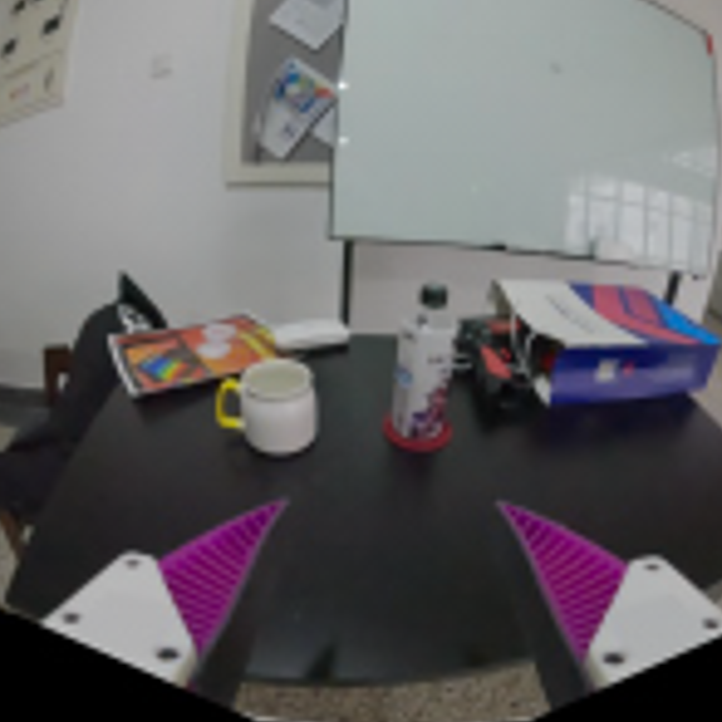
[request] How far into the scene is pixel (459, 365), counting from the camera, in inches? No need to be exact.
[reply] 27
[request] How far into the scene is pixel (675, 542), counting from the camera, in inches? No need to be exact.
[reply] 14
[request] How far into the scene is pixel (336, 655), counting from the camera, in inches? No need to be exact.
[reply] 11
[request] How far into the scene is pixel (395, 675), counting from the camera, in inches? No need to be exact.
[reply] 10
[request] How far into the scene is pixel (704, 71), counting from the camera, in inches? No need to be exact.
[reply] 31
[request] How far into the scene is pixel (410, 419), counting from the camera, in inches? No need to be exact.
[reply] 20
